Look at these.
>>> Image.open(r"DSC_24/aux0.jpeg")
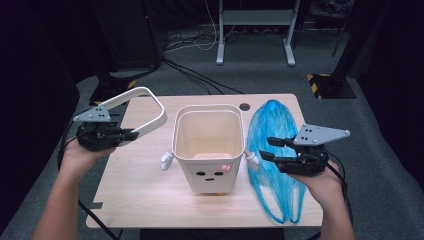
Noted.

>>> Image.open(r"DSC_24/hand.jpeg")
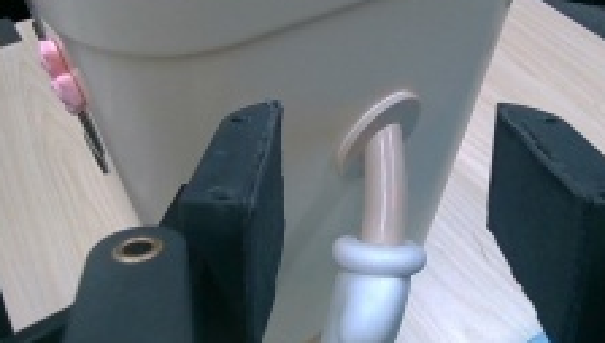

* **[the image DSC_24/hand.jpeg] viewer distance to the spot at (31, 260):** 16.7in
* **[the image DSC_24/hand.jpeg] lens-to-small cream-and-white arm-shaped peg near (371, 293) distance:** 6.8in
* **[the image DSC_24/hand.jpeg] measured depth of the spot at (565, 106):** 20.9in
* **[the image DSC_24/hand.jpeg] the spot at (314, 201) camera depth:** 8.2in
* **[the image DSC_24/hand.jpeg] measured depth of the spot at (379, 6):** 6.0in
